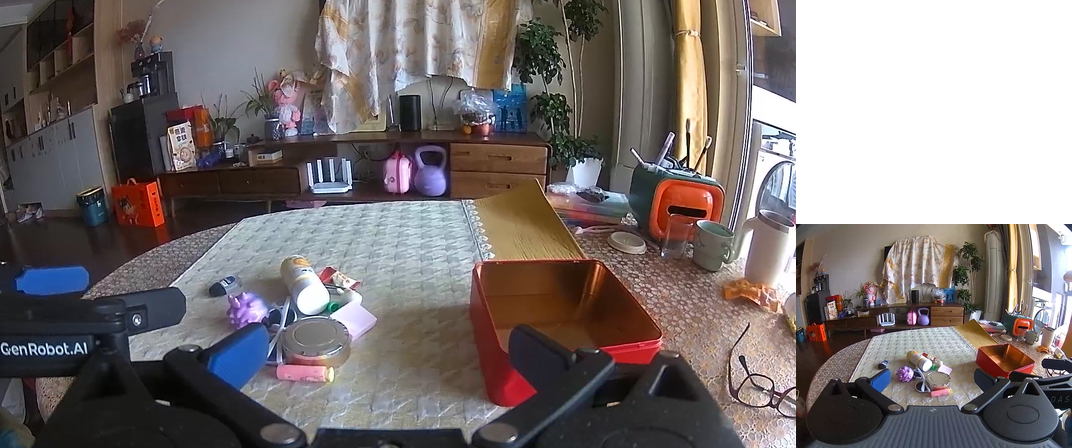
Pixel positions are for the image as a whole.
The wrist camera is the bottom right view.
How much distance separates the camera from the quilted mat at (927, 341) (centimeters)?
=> 68.9
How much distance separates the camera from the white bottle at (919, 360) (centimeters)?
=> 44.6
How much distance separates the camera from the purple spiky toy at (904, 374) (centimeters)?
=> 37.4
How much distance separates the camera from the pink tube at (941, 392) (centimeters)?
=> 33.9
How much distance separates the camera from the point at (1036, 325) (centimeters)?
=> 172.2
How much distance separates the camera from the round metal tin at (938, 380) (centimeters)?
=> 37.4
